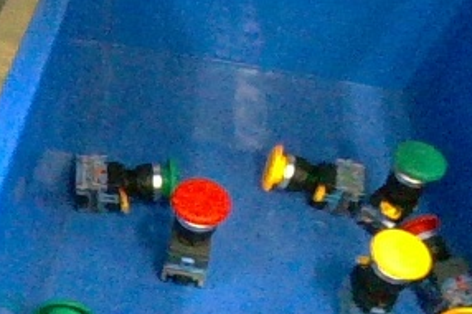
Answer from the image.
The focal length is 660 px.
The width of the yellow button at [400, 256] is 40 millimeters.
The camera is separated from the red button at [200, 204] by 425 millimeters.
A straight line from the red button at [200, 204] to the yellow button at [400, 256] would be 130 millimeters long.
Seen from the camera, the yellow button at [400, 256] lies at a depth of 414 millimeters.
